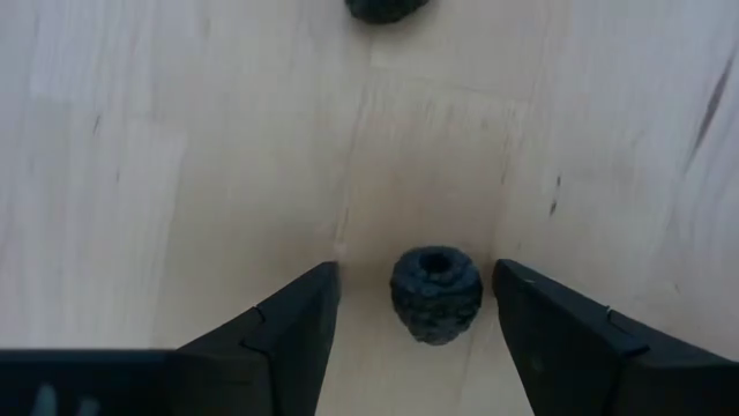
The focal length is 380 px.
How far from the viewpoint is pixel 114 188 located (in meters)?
0.097

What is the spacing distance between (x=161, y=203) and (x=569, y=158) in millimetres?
108

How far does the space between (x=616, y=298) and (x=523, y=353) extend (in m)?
0.045

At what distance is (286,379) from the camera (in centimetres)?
6.1

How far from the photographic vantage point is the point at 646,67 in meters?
0.097

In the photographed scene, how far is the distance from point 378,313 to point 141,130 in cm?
7.8

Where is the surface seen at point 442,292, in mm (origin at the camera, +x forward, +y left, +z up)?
(89, -17, -19)

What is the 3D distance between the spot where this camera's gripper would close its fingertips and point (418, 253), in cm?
1.5

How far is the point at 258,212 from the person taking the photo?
0.098m

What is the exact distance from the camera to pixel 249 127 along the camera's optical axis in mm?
96

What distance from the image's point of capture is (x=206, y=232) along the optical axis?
99mm

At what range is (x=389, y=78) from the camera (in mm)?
96

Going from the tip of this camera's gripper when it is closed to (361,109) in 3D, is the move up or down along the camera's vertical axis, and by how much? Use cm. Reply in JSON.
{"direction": "up", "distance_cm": 4.5}

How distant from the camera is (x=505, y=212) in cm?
9.9

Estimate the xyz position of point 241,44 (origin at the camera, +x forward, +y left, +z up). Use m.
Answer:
(0.095, 0.033, 0.042)

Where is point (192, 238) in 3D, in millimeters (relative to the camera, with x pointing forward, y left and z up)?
(99, 48, -7)

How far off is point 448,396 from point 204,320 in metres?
0.069

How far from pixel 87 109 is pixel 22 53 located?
0.067 ft

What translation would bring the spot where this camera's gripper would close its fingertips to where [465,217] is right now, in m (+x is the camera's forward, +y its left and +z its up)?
(-0.010, -0.015, 0.017)

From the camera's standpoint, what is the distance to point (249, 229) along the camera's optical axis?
0.099 meters

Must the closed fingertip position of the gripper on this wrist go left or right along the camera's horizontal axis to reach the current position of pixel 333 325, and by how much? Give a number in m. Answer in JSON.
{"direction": "left", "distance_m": 0.020}

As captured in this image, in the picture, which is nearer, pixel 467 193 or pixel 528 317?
pixel 528 317

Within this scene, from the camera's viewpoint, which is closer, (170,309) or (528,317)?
(528,317)

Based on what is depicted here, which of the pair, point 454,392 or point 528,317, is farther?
point 454,392

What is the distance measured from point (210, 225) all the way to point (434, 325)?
0.063m
